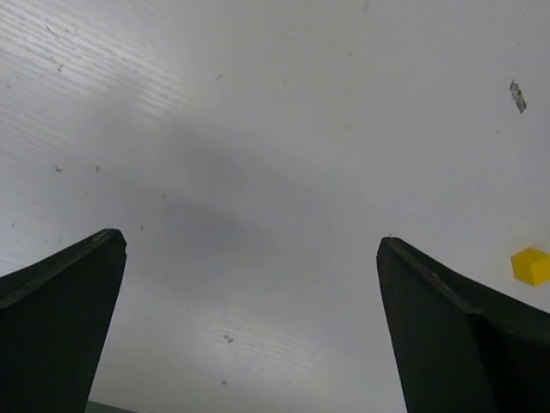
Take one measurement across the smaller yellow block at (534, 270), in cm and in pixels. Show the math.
Real size ≈ 3.6 cm
Endpoints: (527, 248), (539, 284)
Size in pixels = sqrt((539 - 527)^2 + (284 - 248)^2) = 38 px
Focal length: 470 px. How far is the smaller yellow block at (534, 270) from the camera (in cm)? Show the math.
Depth = focal length * real size / size in pixels = 470 * 3.6 / 38 = 44.5 cm
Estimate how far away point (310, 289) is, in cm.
40.3
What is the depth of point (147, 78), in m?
0.331
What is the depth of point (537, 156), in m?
0.449
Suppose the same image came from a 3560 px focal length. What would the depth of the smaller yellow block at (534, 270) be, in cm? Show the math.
Depth = focal length * real size / size in pixels = 3560 * 3.6 / 38 = 337.3 cm
